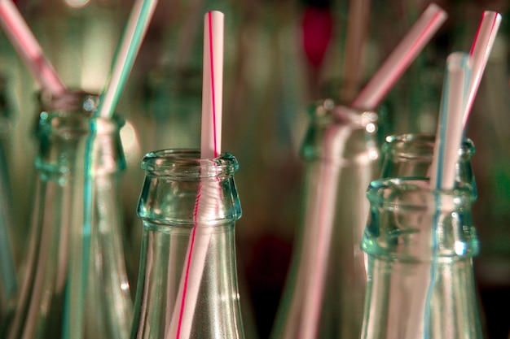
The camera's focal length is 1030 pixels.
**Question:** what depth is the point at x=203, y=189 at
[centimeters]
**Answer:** about 27.8 centimeters

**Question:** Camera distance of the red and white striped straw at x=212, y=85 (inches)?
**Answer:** about 10.9 inches

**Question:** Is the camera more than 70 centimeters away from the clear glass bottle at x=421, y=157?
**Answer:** no

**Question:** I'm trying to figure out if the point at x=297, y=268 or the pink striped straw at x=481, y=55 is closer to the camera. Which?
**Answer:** the pink striped straw at x=481, y=55

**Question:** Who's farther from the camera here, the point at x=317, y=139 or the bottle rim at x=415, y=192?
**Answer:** the point at x=317, y=139

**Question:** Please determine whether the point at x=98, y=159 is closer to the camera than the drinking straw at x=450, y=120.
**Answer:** no

